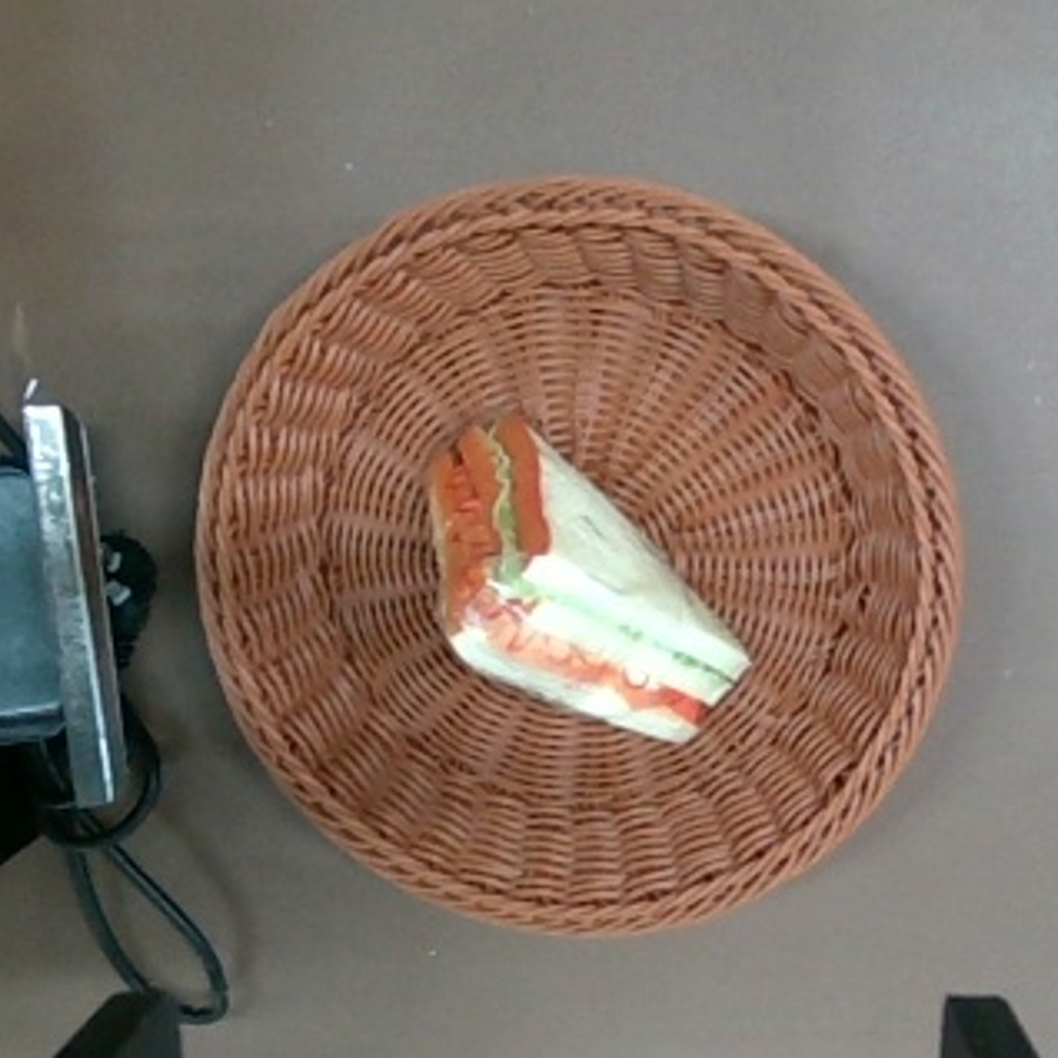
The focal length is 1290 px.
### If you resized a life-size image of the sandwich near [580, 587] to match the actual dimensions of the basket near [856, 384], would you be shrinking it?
no

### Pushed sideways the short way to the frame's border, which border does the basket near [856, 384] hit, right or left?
right

